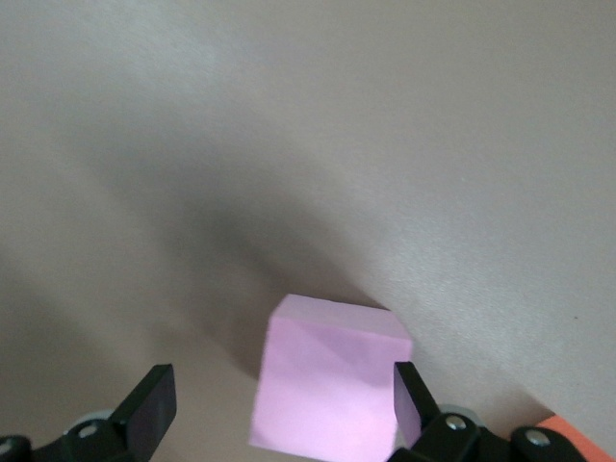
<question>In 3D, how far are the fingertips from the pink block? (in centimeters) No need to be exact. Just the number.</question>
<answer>2</answer>
